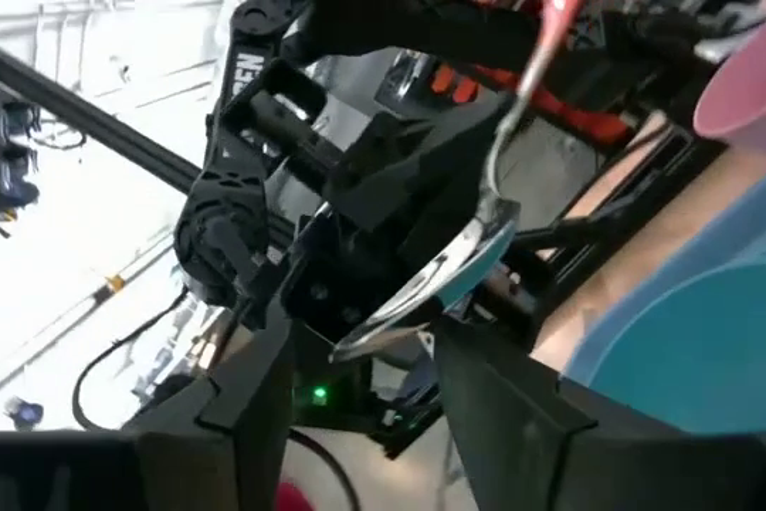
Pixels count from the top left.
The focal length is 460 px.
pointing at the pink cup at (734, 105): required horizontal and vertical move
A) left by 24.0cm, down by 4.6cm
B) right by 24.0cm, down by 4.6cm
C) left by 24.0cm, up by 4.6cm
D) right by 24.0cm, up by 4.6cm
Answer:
D) right by 24.0cm, up by 4.6cm
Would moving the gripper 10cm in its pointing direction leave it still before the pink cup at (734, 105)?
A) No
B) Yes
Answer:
B) Yes
